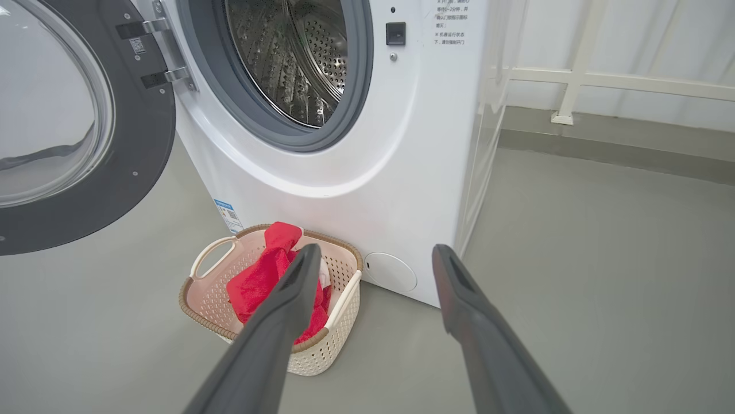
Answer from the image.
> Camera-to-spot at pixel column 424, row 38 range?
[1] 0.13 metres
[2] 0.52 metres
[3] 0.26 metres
3
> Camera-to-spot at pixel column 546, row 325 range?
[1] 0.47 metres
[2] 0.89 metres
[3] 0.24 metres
1
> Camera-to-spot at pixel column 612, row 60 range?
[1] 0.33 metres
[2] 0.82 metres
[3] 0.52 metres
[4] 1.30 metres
2
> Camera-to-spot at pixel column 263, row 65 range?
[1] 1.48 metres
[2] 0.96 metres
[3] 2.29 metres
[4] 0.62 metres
4
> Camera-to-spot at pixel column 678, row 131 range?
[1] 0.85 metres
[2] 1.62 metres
1
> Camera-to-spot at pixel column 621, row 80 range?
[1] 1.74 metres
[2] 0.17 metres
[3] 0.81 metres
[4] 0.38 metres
3
